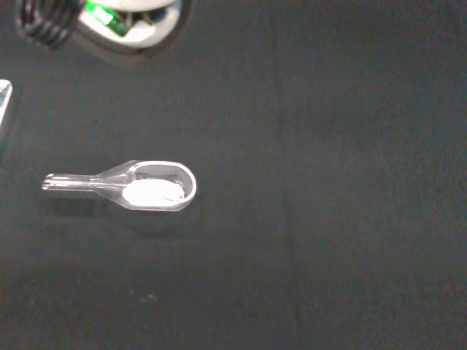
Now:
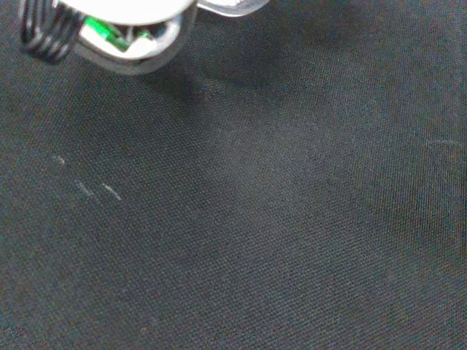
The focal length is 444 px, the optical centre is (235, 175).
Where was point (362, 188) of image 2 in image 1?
[250, 264]
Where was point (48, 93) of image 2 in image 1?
[120, 266]
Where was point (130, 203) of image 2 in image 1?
[161, 299]
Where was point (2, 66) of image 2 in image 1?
[100, 261]
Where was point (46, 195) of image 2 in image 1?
[131, 305]
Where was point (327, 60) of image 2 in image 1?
[225, 211]
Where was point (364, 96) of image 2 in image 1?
[244, 222]
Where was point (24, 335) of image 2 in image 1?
out of view
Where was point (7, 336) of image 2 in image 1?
out of view
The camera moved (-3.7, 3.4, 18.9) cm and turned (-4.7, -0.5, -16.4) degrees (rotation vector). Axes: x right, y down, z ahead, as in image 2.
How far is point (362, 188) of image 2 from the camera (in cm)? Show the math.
Match in image 1: (250, 264)
Lens distortion: small
Without the rotation = (250, 264) rotated by (4.7, 0.5, 16.4) degrees = (233, 228)
Parallax in x = 233 - 362 = -129 px
Pixels from centre = 233 - 235 = -2 px
Depth = (focal length × move right - pixels from centre × move ahead) / parallax = (444 × (-3.7) - (-2) × 18.9) / (-129) = (-1642.8 - (-37.8)) / (-129) = -1605 / (-129) = 12.4 cm
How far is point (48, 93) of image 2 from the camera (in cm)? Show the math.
Match in image 1: (120, 266)
Lens distortion: small
Without the rotation = (120, 266) rotated by (4.7, 0.5, 16.4) degrees = (110, 194)
Parallax in y = 194 - 93 = 101 px
Pixels from centre = 194 - 175 = 19 px
Depth = (focal length × move down - pixels from centre × move ahead) / parallax = (444 × 3.4 - 19 × 18.9) / 101 = (1509.6 - 359.1) / 101 = 1150.5 / 101 = 11.4 cm
